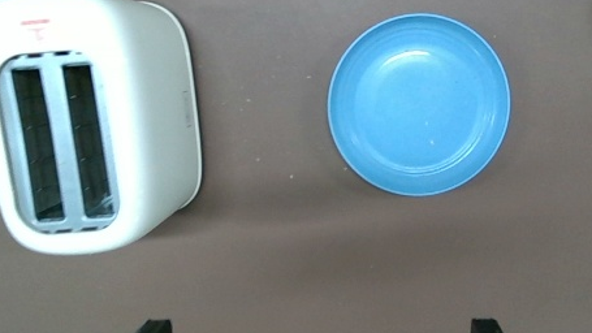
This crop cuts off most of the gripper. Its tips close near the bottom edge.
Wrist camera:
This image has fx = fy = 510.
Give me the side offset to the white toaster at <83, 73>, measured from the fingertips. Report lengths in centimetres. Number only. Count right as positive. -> -22.1
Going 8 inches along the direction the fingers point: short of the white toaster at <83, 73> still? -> yes
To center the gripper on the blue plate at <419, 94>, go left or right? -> right
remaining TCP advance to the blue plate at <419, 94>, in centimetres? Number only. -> 40.7
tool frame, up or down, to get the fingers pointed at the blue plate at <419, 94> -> up
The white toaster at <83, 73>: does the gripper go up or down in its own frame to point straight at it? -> up
